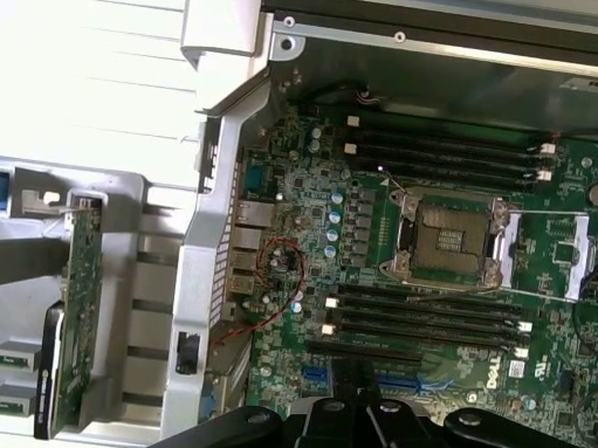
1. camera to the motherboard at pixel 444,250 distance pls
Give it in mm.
~356 millimetres
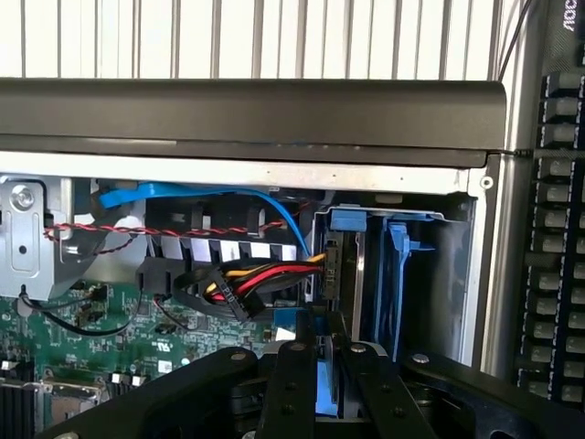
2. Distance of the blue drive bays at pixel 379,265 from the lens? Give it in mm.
~207 millimetres
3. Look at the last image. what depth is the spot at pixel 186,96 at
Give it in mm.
~160 millimetres
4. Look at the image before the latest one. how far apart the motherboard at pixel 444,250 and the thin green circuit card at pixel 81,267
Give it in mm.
~267 millimetres
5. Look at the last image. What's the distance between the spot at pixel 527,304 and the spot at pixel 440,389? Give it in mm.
~242 millimetres
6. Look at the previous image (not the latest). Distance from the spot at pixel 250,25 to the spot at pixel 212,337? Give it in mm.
~146 millimetres
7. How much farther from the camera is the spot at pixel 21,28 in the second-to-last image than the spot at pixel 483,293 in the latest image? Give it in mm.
234 millimetres
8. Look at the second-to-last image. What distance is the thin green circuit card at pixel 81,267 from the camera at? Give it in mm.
~319 millimetres
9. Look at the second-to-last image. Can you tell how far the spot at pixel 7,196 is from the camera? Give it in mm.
~342 millimetres
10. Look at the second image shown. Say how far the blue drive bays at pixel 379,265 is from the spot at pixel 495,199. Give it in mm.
~78 millimetres
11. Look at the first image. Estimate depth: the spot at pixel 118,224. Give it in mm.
~380 millimetres
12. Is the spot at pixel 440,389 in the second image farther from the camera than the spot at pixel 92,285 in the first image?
no
